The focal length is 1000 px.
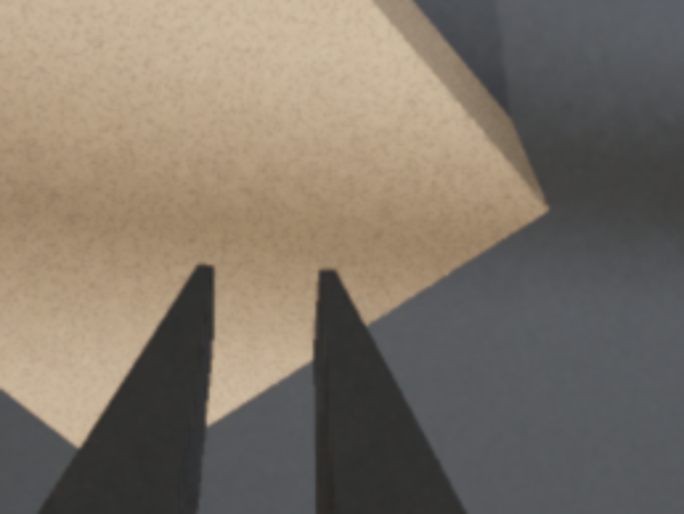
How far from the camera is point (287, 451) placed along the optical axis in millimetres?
394

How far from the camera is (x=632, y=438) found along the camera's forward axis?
39.8 cm

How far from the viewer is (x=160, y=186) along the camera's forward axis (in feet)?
0.850

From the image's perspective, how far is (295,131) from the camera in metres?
0.252
